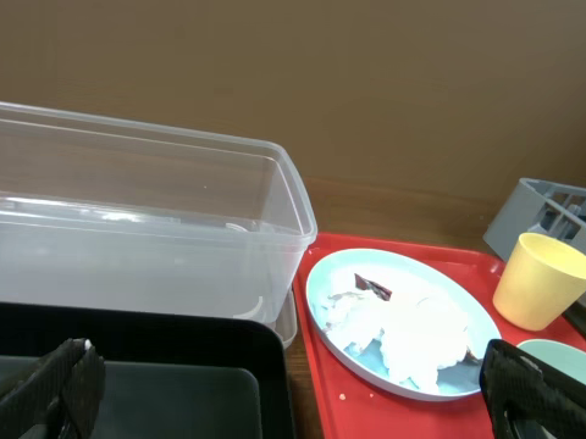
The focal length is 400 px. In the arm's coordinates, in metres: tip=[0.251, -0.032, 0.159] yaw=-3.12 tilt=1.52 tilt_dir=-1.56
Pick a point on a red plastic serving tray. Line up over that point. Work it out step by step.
Red plastic serving tray: at (371, 414)
Spot straight below the gripper: below the picture
Gap right in the picture ~ 0.099 m
Gap up in the picture ~ 0.115 m
Picture right, in the arm's axes = (cos(yaw), sin(yaw)) = (cos(-3.12), sin(-3.12)) = (-1.000, -0.022)
Picture up, in the arm's axes = (-sin(yaw), cos(yaw)) = (0.022, -1.000)
Move = gap right * picture right + gap up * picture up = 0.099 * (-1.000, -0.022) + 0.115 * (0.022, -1.000) = (-0.096, -0.117) m
New position = tip + move = (0.251, -0.032) + (-0.096, -0.117) = (0.155, -0.149) m
Length of the move = sqrt((-0.096)**2 + (-0.117)**2) = 0.151 m
Lined up before the move (within 0.02 m)? 0.151 >= 0.02, so no
